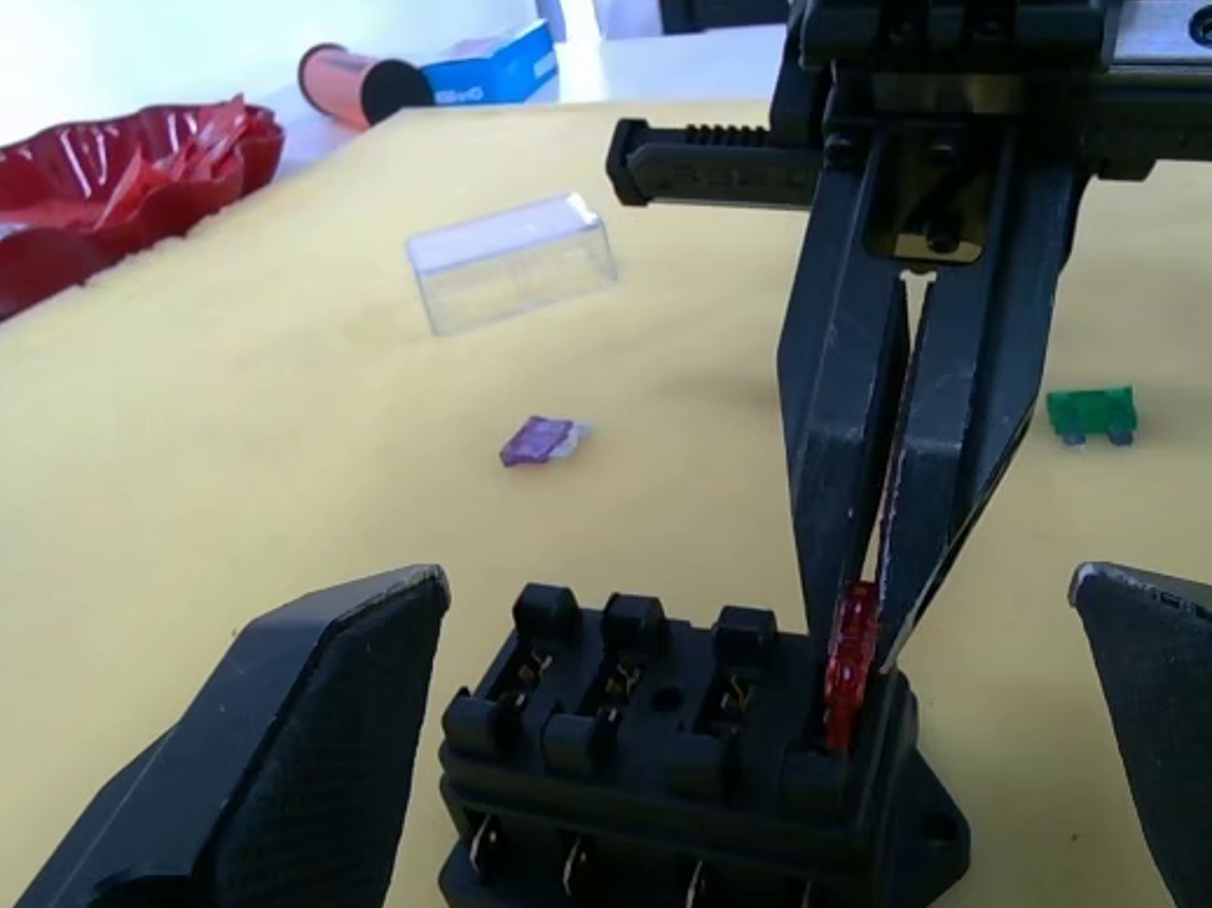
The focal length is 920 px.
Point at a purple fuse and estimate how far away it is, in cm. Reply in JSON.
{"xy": [541, 441], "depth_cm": 24.3}
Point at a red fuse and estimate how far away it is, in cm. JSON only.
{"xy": [852, 644], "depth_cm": 12.0}
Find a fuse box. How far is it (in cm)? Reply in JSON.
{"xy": [689, 785], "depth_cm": 11.9}
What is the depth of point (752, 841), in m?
0.12
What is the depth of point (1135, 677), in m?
0.09
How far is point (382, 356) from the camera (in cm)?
30.4
